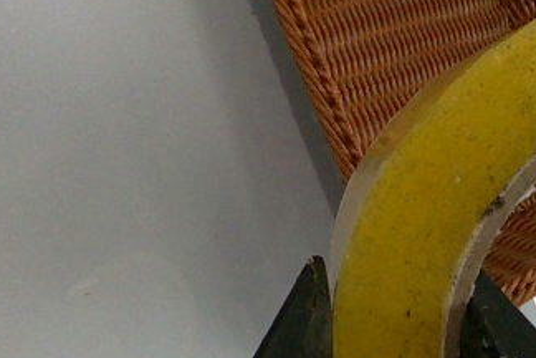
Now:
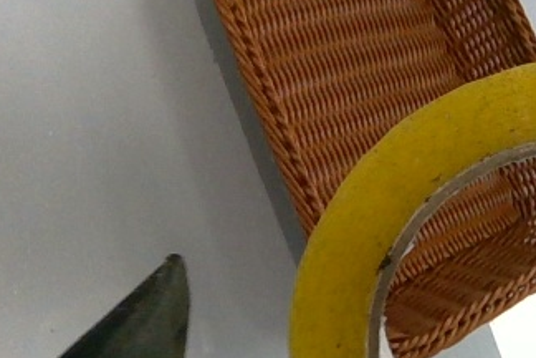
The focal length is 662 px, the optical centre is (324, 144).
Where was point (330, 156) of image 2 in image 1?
[375, 114]
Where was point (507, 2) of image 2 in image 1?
out of view
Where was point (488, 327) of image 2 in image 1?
[535, 300]
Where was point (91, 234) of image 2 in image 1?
[125, 195]
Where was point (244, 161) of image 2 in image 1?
[284, 119]
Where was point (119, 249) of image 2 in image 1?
[155, 211]
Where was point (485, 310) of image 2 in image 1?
out of view
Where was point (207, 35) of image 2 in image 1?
out of view
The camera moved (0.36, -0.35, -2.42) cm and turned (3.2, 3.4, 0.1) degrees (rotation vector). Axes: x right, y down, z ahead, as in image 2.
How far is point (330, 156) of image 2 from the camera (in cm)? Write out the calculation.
Same point in image 1: (375, 114)
Lens distortion: small
Without the rotation = (375, 114) rotated by (-3.2, -3.4, -0.1) degrees = (336, 151)
Shift in x = 336 - 330 = 6 px, too small to triangulate
Depth ≈ 43.2 cm
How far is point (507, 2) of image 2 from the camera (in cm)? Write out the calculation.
Same point in image 1: out of view, so can't triangulate
Depth ≈ 48.1 cm
